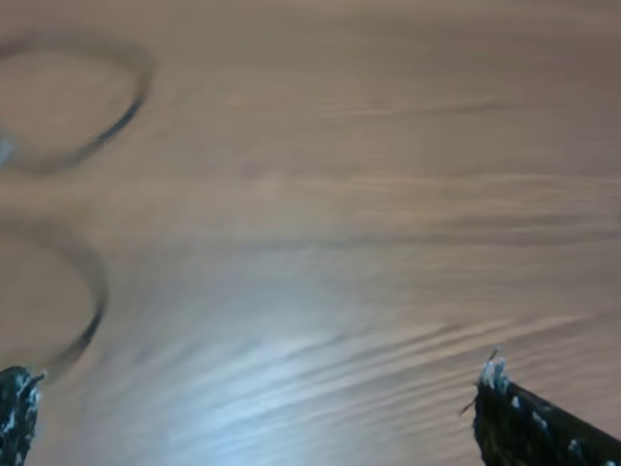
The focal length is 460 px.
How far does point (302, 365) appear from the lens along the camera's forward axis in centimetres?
35.6

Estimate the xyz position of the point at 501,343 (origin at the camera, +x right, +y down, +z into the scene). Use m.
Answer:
(0.164, 0.096, 0.413)

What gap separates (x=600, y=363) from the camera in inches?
16.86

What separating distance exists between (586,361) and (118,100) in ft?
1.663

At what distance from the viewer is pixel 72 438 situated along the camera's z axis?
11.27 inches

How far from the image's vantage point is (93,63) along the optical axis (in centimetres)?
46.6

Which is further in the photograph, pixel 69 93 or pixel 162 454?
pixel 69 93

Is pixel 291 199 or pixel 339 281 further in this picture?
pixel 291 199

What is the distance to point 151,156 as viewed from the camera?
42.3 centimetres

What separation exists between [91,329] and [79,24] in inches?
14.52

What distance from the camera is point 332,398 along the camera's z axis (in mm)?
348

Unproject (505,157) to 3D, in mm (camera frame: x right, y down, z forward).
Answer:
(221, -87, 546)

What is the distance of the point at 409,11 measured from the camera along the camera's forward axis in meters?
0.669

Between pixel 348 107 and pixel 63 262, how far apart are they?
345mm

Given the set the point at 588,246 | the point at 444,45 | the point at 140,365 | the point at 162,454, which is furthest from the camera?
the point at 444,45

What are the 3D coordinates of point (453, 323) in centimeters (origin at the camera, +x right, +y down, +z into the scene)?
(12.3, 7.9, 41.1)

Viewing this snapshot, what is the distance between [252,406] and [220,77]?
35.2 centimetres

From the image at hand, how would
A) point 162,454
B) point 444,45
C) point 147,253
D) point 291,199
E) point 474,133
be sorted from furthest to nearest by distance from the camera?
1. point 444,45
2. point 474,133
3. point 291,199
4. point 147,253
5. point 162,454

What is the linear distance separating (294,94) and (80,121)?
231 millimetres

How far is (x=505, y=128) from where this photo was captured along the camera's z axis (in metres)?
0.577

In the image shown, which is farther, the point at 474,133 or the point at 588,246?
the point at 474,133

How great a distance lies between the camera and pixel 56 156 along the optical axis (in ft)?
1.298

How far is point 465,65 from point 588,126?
173mm
